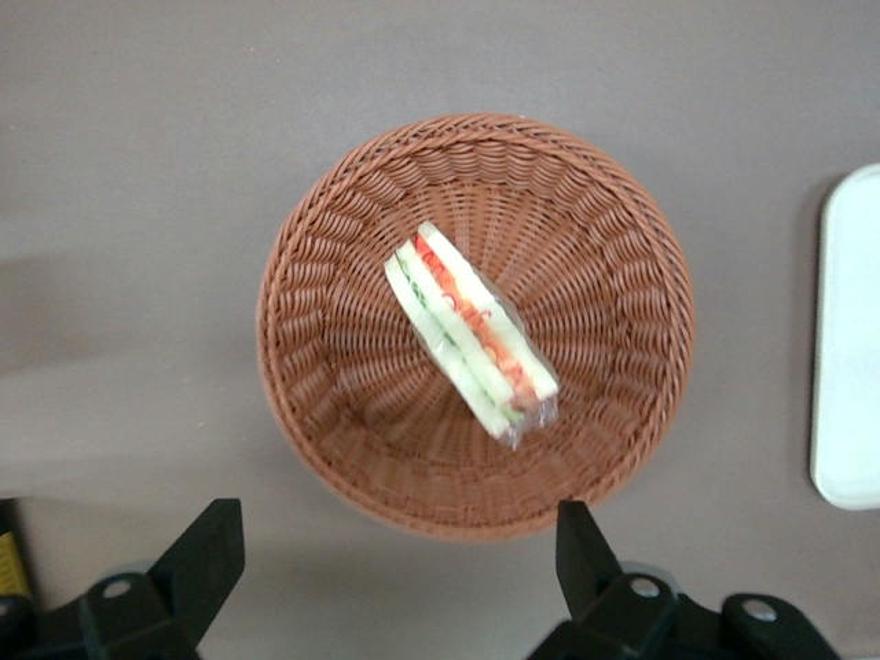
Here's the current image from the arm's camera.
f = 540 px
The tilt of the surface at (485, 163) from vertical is 25°.
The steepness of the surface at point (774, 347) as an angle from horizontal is 0°.
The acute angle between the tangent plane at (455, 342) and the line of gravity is 57°.
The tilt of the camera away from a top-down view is 12°.
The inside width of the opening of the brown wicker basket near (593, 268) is 27 centimeters.
